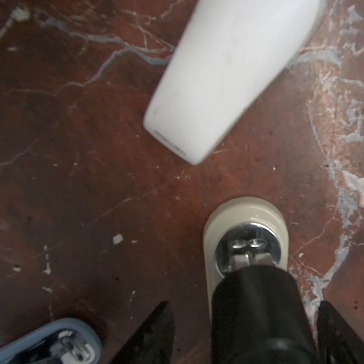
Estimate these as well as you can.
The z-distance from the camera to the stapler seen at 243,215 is 97 millimeters.
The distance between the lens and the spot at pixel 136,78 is 95 millimeters.
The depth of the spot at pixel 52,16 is 94 millimeters.
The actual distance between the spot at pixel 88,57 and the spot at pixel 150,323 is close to 88 millimeters.
